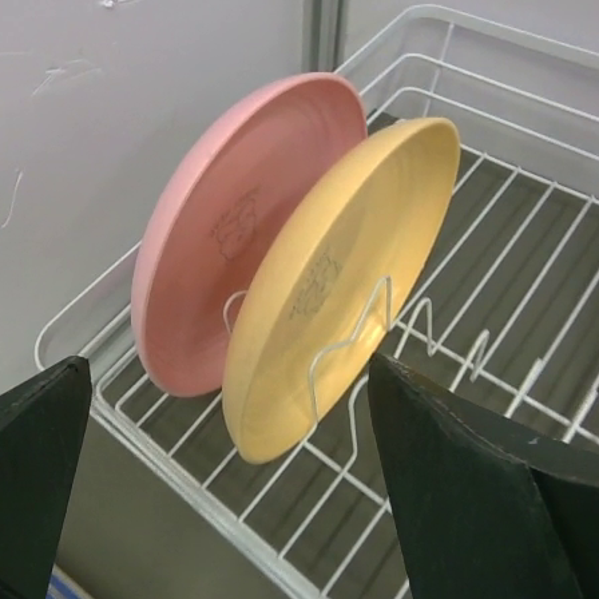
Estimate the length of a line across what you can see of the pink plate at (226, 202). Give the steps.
Physical size ≈ 16.7 cm
Opposite edges: (144, 368), (318, 73)
Size in pixels = √((318 − 144)² + (368 − 73)²) = 342 px
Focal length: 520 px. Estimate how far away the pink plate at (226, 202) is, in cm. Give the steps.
Depth = focal length × physical size ÷ size in pixels = 520 × 16.7 ÷ 342 = 25.4 cm
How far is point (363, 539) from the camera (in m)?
0.308
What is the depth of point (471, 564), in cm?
8.5
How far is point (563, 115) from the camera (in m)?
0.398
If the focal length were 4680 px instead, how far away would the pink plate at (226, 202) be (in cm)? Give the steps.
Depth = focal length × physical size ÷ size in pixels = 4680 × 16.7 ÷ 342 = 228.5 cm
